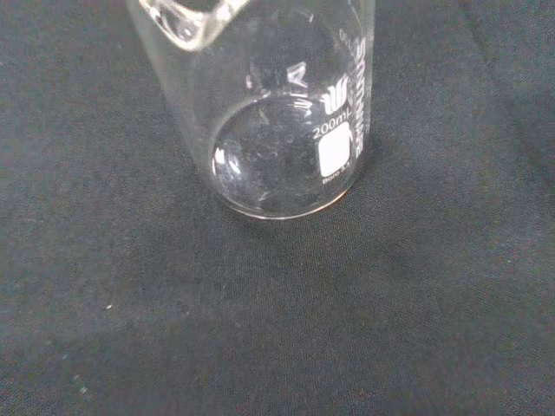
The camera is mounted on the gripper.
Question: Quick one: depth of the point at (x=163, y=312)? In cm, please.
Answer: 17.7 centimeters.

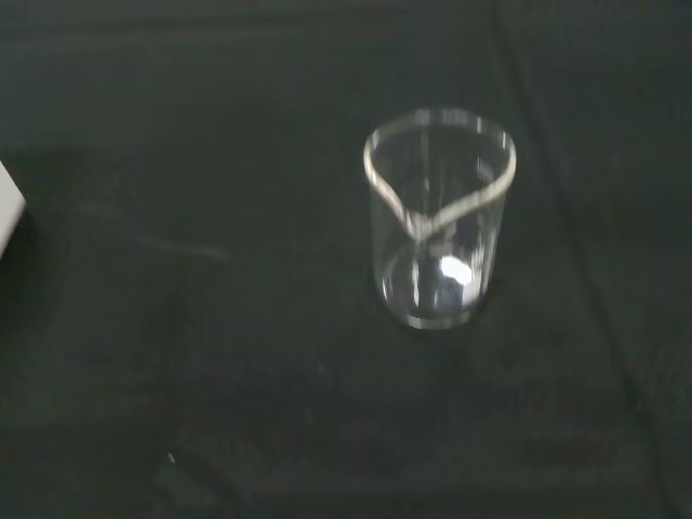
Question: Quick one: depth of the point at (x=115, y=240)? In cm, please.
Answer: 40.9 centimeters.

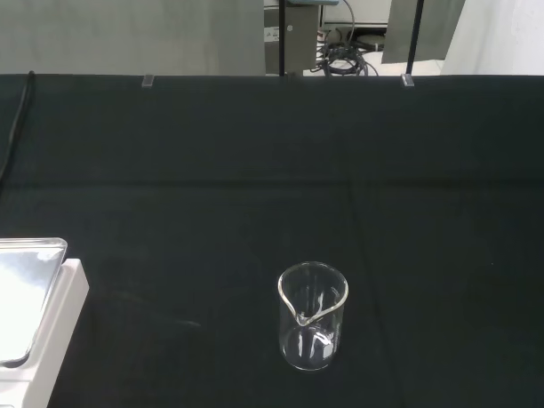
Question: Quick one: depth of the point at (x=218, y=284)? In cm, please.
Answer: 65.0 centimeters.

